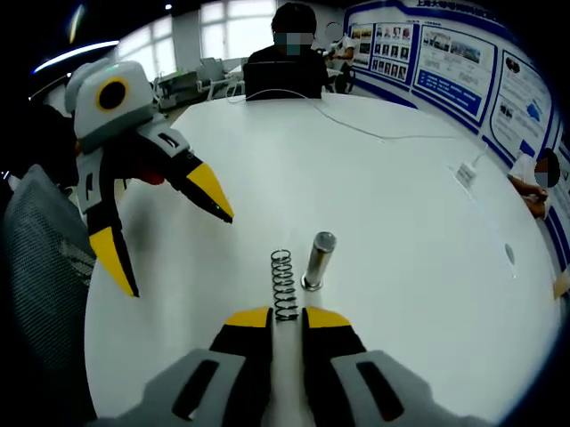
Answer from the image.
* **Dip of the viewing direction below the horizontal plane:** 49 degrees
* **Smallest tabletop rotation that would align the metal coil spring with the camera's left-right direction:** 85 degrees
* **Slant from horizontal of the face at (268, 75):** 78 degrees
